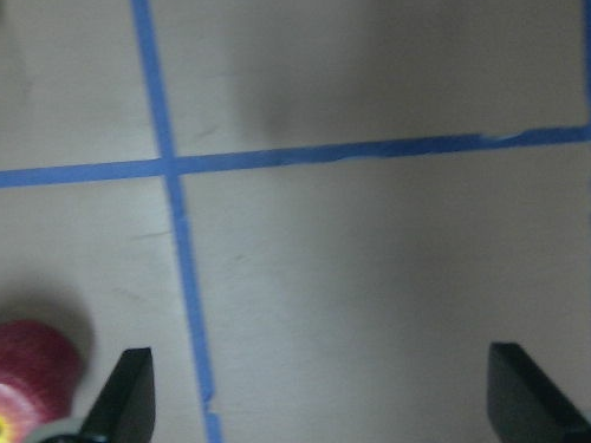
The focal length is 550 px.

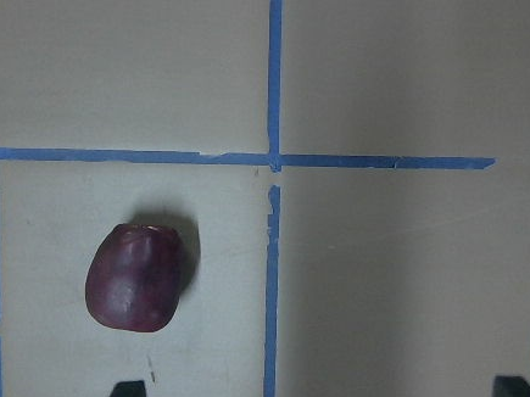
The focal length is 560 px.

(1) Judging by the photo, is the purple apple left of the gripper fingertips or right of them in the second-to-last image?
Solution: left
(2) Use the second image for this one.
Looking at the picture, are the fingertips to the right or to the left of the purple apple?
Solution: right
